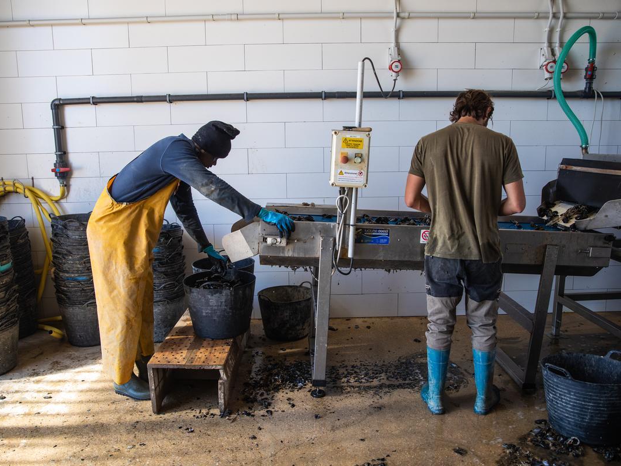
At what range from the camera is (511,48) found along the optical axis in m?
3.66

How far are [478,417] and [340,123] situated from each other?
226 cm

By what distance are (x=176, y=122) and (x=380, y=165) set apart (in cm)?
161

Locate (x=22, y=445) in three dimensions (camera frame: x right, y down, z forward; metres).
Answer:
(-1.37, 1.01, 2.26)

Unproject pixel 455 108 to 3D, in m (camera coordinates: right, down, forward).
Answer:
(0.72, -0.62, 2.38)

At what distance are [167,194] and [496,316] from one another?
1.82 m

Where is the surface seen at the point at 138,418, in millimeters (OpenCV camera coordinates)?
(-893, 964, 2472)

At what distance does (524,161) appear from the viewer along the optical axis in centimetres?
380

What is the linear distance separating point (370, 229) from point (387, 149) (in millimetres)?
1414

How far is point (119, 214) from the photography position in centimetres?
244

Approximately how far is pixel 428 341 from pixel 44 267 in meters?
3.02

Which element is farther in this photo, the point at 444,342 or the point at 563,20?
the point at 563,20

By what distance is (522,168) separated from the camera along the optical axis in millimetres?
3804

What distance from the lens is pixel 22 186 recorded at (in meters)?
3.64

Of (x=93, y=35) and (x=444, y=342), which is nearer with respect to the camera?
(x=444, y=342)

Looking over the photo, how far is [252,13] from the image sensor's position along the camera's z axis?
351cm

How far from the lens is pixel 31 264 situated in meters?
3.54

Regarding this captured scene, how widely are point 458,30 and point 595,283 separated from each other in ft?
7.75

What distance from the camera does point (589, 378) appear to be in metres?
2.45

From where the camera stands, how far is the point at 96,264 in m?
2.44
